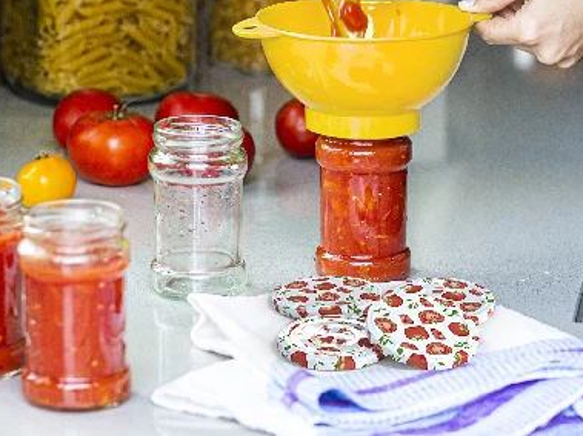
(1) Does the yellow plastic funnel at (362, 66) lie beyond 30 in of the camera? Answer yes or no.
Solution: Yes.
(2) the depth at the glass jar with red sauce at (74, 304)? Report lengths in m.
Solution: 1.537 m.
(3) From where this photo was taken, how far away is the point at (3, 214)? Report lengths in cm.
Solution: 158.5 cm.
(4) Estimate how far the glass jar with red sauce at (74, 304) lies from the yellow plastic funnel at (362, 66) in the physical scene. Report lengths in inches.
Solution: 11.7 in.
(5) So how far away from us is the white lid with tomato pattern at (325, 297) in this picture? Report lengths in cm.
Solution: 168.3 cm.
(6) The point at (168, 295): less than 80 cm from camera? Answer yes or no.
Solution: No.
